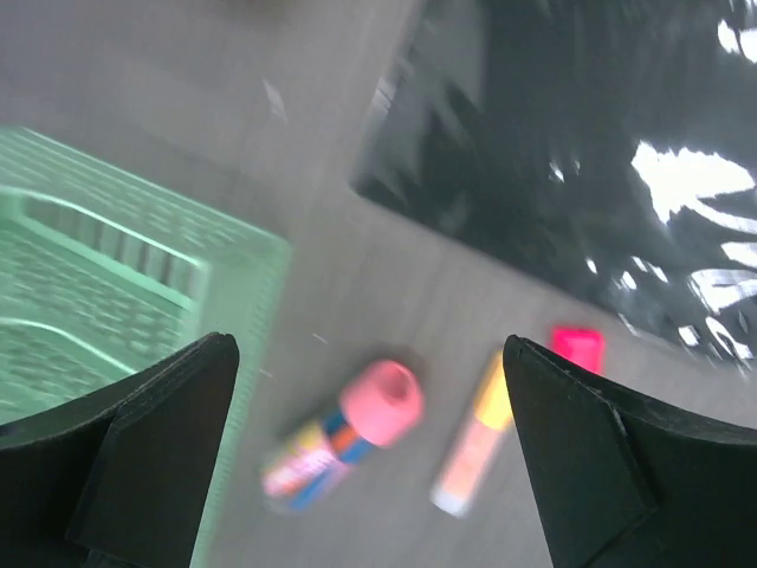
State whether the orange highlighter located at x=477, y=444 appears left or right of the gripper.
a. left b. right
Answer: b
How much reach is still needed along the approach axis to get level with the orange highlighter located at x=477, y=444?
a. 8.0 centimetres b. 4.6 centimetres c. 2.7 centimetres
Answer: c
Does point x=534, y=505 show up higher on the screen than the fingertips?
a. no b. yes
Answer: a
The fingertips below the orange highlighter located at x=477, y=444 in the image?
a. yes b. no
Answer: b
